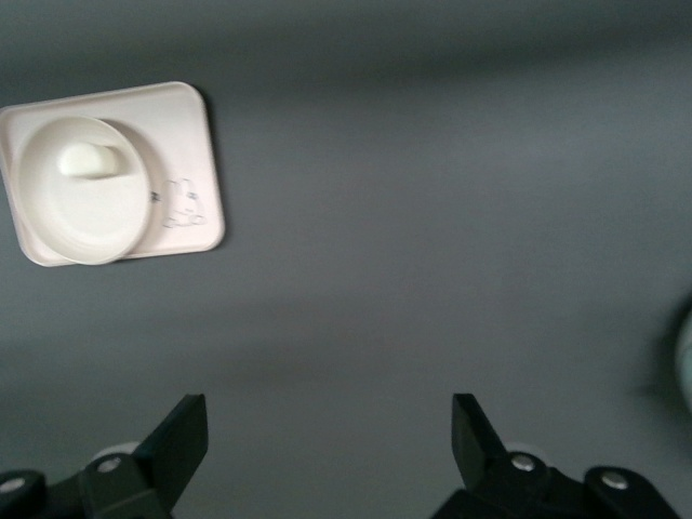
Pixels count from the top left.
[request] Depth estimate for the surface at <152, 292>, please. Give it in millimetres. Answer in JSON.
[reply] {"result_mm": 592}
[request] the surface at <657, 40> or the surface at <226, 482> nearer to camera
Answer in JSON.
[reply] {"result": "surface at <657, 40>"}
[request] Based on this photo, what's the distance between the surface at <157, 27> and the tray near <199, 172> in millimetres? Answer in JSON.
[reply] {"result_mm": 189}
